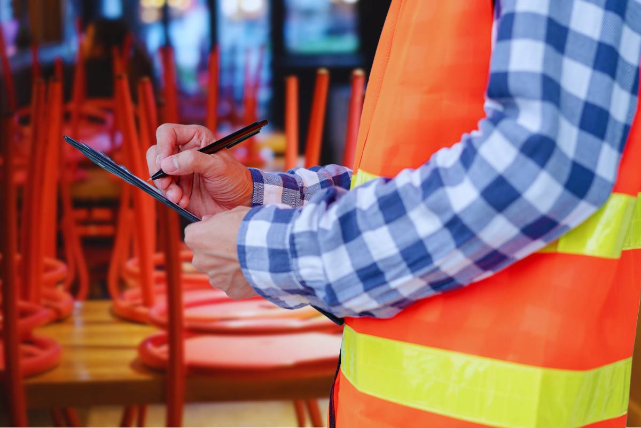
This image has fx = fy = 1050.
Input: Which item takes up more length in the real world, the black pen at 224,143 or the clipboard at 150,191?
Output: Larger one: the clipboard.
Input: How wide does the black pen at 224,143 measure? No need to be exact.
Output: Best guess: 1 cm.
Input: What's the distance between the black pen at 224,143 and the clipboard at 150,191? No need to be exact.
Output: About 12 cm.
